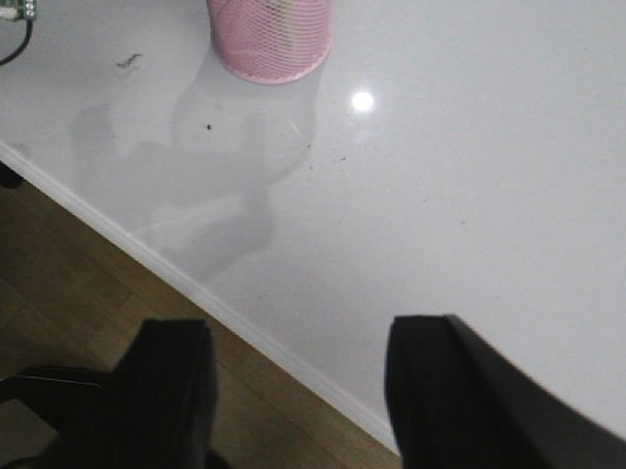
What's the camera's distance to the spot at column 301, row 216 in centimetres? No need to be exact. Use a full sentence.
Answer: The distance from the camera to the spot at column 301, row 216 is 35 centimeters.
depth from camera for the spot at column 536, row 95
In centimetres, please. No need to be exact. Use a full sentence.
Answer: The picture puts the spot at column 536, row 95 at a depth of 39 centimeters.
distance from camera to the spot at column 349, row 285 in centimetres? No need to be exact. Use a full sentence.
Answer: In this image, the depth of the spot at column 349, row 285 is roughly 34 centimeters.
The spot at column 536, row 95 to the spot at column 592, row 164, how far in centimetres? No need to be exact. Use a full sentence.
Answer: The distance separating the spot at column 536, row 95 and the spot at column 592, row 164 is roughly 6 centimeters.
